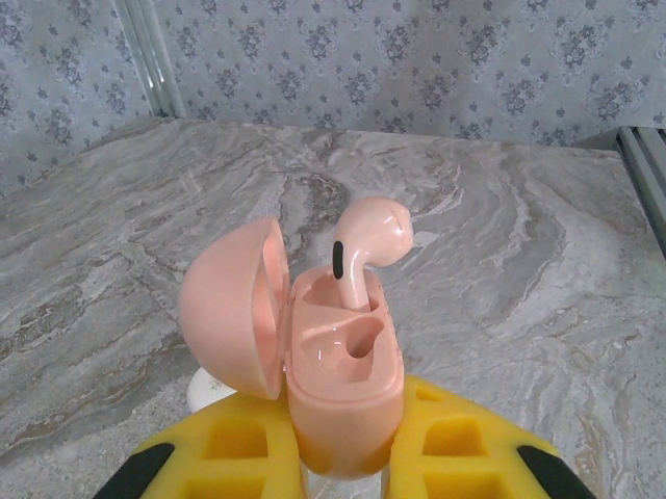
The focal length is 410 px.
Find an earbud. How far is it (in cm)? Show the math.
Pixel: (373, 231)
Endpoints: (337, 288), (396, 202)
Size in pixels = √((396 − 337)² + (288 − 202)²) = 104 px
Real size ≈ 2.2 cm
Distance from the camera = focal length × real size / size in pixels = 410 × 2.2 / 104 = 8.7 cm
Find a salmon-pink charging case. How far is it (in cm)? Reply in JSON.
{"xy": [340, 363], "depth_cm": 7.5}
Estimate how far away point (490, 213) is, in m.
0.407
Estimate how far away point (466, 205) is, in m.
0.419
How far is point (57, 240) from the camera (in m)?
0.414
